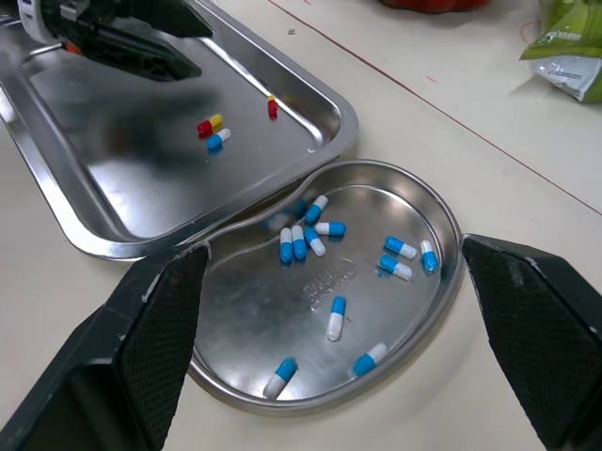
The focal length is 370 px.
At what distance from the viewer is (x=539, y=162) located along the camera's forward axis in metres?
0.278

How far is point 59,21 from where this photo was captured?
0.245 m

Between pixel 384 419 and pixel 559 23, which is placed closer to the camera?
pixel 384 419

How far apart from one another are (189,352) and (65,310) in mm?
147

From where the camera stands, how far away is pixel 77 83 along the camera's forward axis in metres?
0.314

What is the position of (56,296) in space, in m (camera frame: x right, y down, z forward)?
(-0.132, 0.038, 0.196)

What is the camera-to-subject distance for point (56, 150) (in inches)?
10.02

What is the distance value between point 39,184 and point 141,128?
0.090 metres

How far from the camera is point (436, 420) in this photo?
16.9 centimetres

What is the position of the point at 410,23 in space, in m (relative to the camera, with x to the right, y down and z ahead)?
(0.119, -0.221, 0.398)

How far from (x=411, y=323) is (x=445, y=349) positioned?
0.069 feet

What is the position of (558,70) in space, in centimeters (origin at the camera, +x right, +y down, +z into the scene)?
(22.0, -13.3, 31.0)

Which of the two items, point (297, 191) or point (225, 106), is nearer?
point (297, 191)

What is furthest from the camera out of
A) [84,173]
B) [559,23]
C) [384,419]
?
[559,23]

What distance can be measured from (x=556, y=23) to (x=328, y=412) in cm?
33.6

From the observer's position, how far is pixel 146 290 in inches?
2.70

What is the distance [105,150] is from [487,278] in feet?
0.887

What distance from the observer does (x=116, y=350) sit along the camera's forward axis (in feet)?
0.186

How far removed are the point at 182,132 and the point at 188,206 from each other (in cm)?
7.5

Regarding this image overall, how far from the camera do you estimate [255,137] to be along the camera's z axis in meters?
0.285

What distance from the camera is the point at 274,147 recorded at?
280mm

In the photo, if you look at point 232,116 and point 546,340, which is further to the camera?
point 232,116

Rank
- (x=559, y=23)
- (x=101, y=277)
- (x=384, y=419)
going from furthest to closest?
(x=559, y=23)
(x=101, y=277)
(x=384, y=419)
